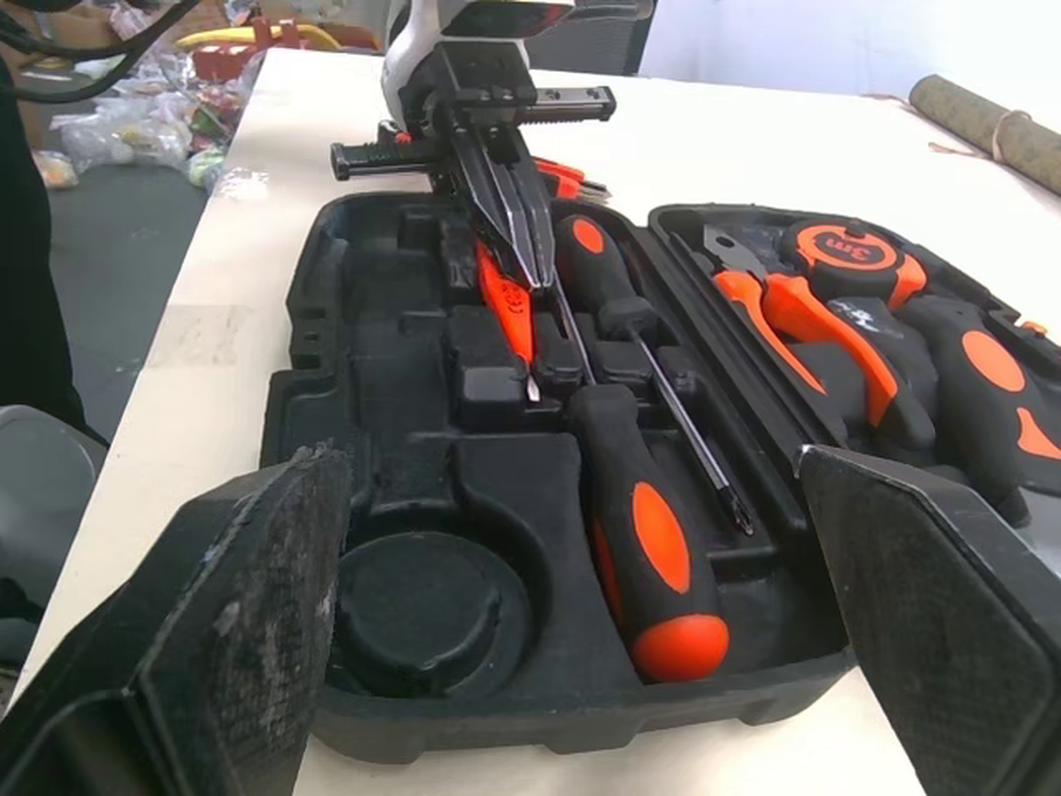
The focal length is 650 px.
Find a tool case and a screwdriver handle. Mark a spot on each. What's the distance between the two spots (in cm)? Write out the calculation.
Tool case: pixel (476, 639), depth ≈ 14.4 cm
Screwdriver handle: pixel (657, 579), depth ≈ 15.2 cm
Offset across the image ≈ 4.3 cm
Depth offset = 15.2 − 14.4 = 0.8 cm
Distance = √(offset across the image² + depth offset²) = √(4.3² + 0.8²) = 4.4 cm
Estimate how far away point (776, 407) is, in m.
0.211
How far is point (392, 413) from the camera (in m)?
0.213
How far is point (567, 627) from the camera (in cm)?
14.4
